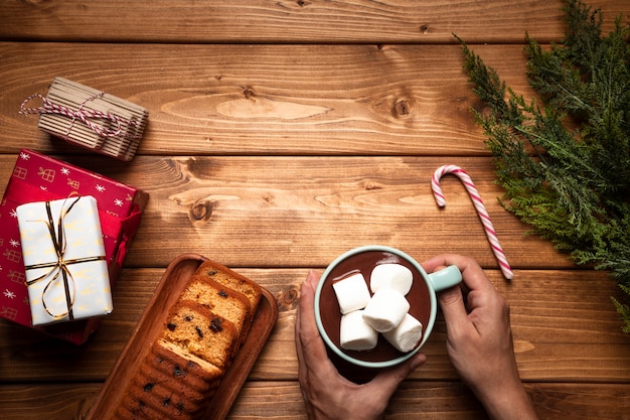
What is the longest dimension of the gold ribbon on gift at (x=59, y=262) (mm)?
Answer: About 102mm
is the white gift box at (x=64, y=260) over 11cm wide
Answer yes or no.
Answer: No
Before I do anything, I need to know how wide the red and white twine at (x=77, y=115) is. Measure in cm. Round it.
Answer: About 4cm
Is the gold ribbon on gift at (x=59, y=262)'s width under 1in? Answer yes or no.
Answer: No
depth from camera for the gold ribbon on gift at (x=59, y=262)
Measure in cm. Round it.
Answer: About 61cm
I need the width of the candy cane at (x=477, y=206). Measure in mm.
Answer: About 42mm
